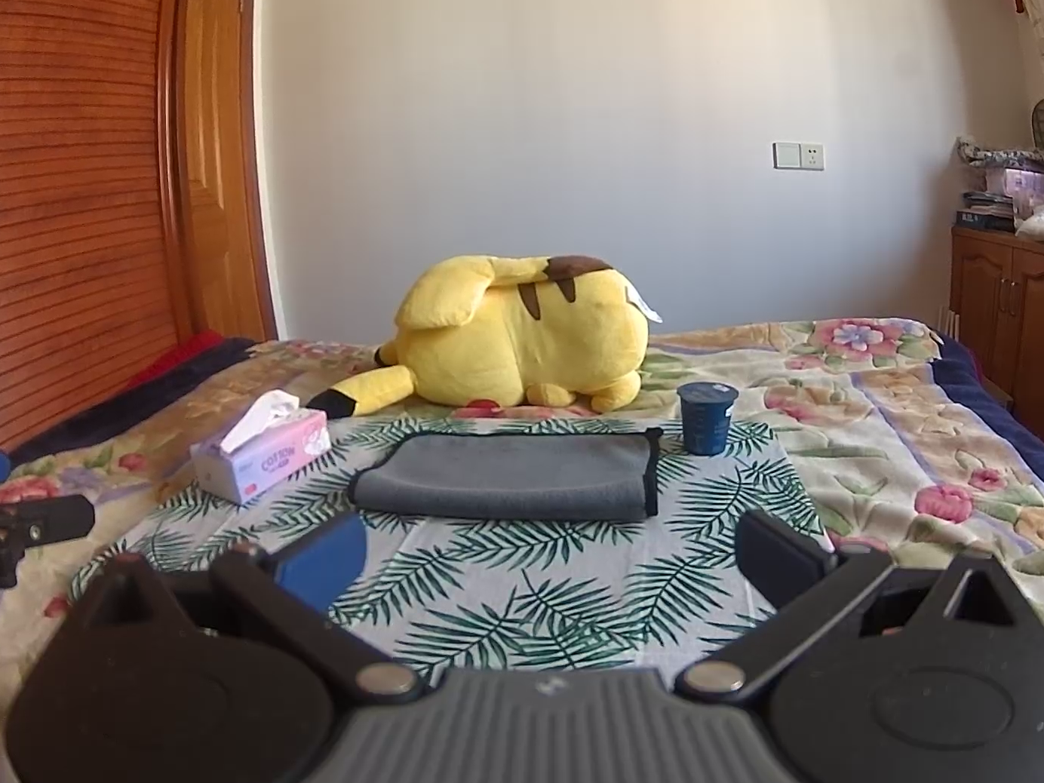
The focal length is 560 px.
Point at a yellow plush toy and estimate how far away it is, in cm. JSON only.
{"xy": [539, 330], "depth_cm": 80.0}
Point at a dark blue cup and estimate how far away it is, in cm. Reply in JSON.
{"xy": [707, 404], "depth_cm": 57.0}
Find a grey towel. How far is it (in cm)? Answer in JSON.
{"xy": [455, 476], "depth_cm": 55.9}
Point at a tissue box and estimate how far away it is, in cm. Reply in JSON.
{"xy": [237, 476], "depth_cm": 50.7}
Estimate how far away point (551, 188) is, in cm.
171.5
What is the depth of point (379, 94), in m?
1.69
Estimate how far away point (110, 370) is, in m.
0.77
